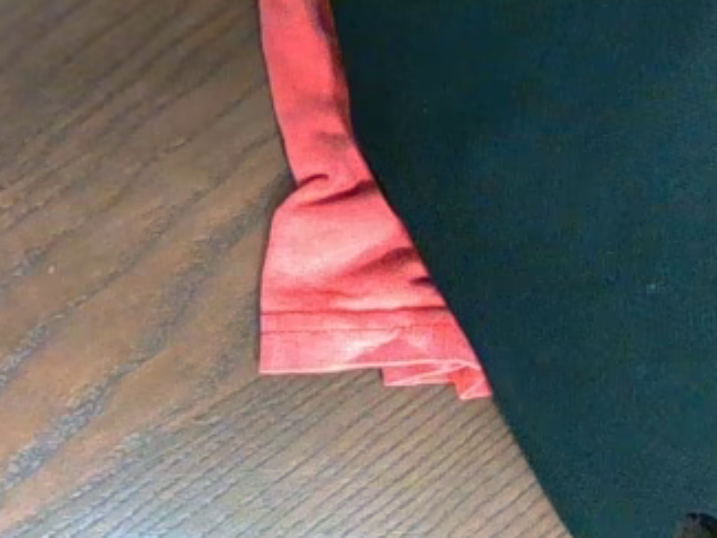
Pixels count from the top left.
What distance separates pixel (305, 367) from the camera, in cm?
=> Estimated at 22.0 centimeters.
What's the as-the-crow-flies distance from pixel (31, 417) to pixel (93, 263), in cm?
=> Roughly 4.9 centimeters.
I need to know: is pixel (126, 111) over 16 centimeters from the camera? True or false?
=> true
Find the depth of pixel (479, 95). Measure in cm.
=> About 23.5 centimeters.
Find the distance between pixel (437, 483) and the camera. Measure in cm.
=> Somewhere near 22.9 centimeters.
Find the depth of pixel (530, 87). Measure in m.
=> Roughly 0.239 meters.
